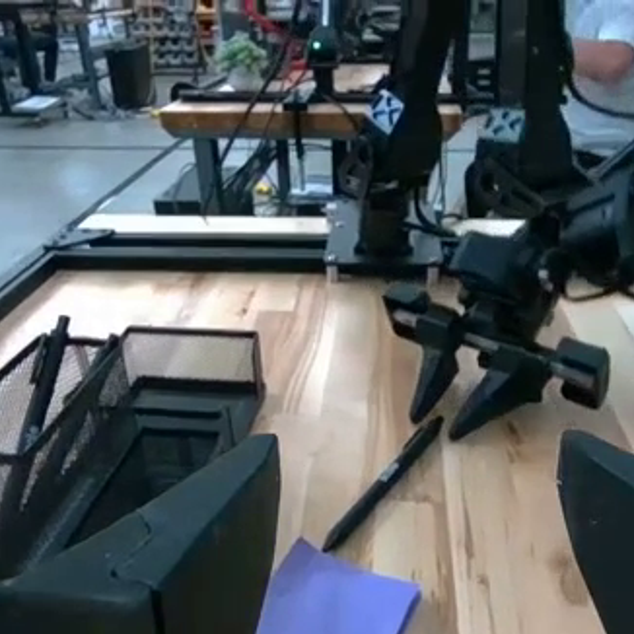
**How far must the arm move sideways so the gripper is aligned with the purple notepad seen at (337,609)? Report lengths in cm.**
Left: 3.0 cm.

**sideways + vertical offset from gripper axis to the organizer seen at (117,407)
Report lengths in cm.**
Left: 17.0 cm and down: 10.8 cm.

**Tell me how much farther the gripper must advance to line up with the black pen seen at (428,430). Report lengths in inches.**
12.2 in.

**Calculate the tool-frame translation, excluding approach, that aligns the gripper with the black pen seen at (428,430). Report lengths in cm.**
Right: 2.8 cm and down: 14.9 cm.

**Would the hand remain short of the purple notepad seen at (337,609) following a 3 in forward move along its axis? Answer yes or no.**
Yes.

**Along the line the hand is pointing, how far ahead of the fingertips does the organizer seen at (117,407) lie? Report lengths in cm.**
25.9 cm.

